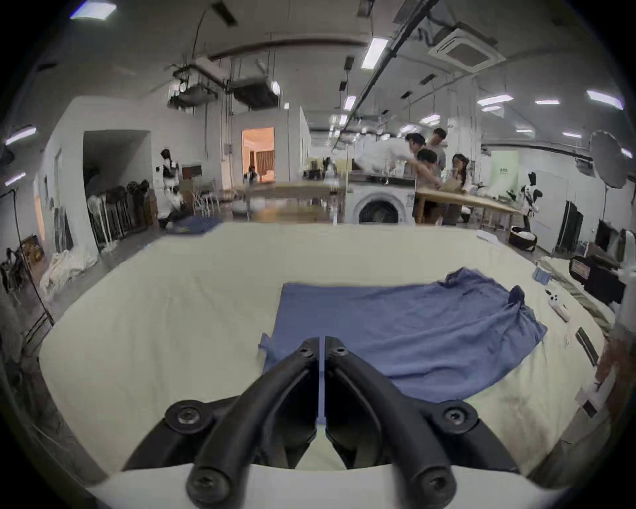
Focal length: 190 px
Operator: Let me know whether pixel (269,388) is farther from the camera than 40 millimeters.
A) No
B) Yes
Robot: B
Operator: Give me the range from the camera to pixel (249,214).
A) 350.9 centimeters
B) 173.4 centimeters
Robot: B
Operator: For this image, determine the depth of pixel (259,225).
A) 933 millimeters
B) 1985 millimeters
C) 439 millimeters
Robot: A
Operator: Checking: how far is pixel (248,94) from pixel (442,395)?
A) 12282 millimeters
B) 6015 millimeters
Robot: B
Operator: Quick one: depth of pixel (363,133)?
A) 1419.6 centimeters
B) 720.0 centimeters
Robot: B
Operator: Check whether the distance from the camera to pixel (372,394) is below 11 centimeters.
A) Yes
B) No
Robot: A
